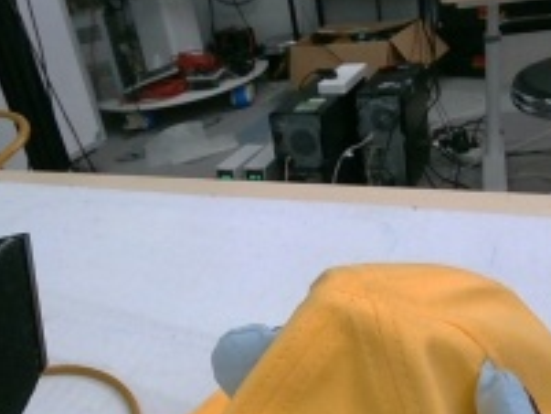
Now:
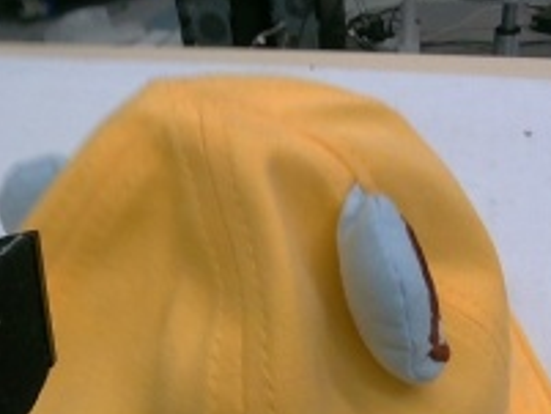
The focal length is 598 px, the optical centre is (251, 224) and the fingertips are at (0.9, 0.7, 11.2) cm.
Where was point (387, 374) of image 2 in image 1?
out of view
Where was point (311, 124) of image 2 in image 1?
[449, 310]
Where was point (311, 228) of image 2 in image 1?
[455, 392]
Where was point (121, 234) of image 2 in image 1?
[315, 389]
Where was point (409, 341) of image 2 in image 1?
out of view
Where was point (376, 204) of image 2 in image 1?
[506, 379]
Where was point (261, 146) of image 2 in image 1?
[421, 334]
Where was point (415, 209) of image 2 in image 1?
[531, 375]
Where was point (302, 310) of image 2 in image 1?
out of view
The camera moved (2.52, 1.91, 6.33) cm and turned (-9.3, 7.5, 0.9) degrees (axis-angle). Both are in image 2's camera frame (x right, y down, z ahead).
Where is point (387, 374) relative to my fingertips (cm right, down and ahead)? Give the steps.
Same point in image 1: out of view, so can't triangulate
Depth ≈ 13.0 cm
Right of the camera = (x − centre x) × depth / focal length = (387 − 251) × 13.0 / 598 = 3.0 cm
Down from the camera = (y − centre y) × depth / focal length = (374 − 224) × 13.0 / 598 = 3.3 cm
Offset = (right, down, depth) − fingertips = (3.0, 3.3, 13.0) − (0.9, 0.7, 11.2) = (2.1, 2.6, 1.8) cm
Would the fingertips close on that exact spot? no
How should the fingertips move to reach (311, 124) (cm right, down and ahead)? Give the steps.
Same point in image 1: (449, 310)
Lens distortion: small
Corrected for the turn = (449, 310) rotated by (9.3, -7.5, -0.9) degrees = (364, 209)
Parallax in y = 209 − 124 = 85 px
Pixels from centre = 209 − 224 = -15 px
Depth = (focal length × move down − pixels from centre × move ahead) / parallax = (598 × 1.91 − (-15) × 6.33) / 85 = (1142.18 − (-94.95)) / 85 = 1237.13 / 85 = 14.6 cm
Right of the camera = (x − centre x) × depth / focal length = (311 − 251) × 14.6 / 598 = 1.5 cm
Down from the camera = (y − centre y) × depth / focal length = (124 − 224) × 14.6 / 598 = -2.4 cm
Offset = (right, down, depth) − fingertips = (1.5, -2.4, 14.6) − (0.9, 0.7, 11.2) = (0.6, -3.1, 3.4) cm
Would the fingertips close on that exact spot? no
